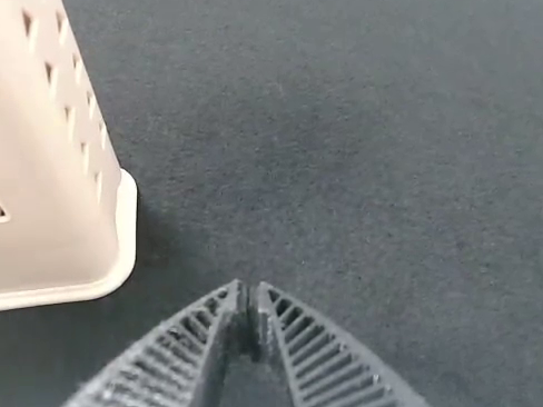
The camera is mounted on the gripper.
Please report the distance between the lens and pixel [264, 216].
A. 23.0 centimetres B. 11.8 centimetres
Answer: A.
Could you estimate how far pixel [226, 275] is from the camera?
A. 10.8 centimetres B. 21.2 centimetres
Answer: B.
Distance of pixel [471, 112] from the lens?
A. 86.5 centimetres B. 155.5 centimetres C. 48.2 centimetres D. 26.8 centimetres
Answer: D.
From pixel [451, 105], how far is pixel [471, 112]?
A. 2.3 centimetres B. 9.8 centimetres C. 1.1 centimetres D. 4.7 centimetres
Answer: C.
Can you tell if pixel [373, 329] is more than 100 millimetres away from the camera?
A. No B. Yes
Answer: B.
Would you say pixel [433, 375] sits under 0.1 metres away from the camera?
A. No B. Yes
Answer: A.
